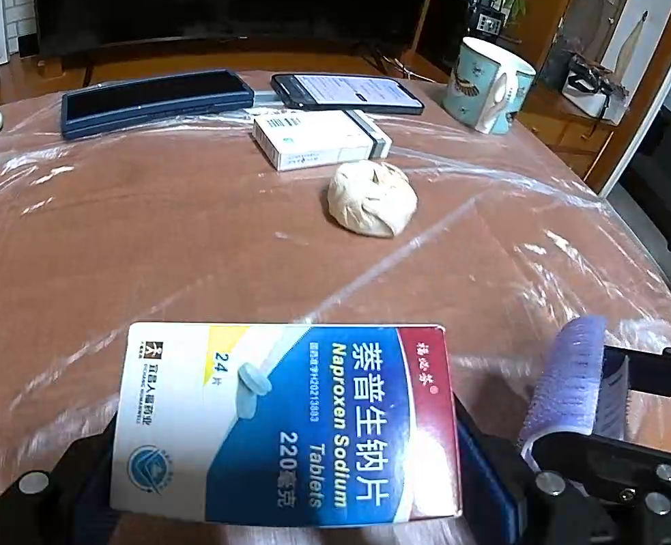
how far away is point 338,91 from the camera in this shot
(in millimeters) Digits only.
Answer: 377
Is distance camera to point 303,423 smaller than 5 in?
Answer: Yes.
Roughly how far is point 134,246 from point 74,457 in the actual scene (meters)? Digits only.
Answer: 0.159
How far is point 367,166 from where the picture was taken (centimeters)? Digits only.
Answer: 26.9
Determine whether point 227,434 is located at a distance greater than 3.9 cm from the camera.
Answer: Yes.
